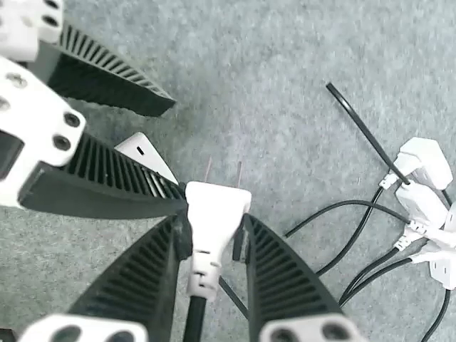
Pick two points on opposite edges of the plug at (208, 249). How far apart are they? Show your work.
Real size: about 4.0 cm
Edge pixels: (200, 296), (219, 185)
Size in the image = sqrt((219 - 200)^2 + (296 - 185)^2) = 113 px
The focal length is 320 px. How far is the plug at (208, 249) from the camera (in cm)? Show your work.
Distance = focal length * real size / size in the image = 320 * 4.0 / 113 = 11.3 cm
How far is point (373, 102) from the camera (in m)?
0.307
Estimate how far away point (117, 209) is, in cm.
10.6
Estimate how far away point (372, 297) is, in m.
0.339
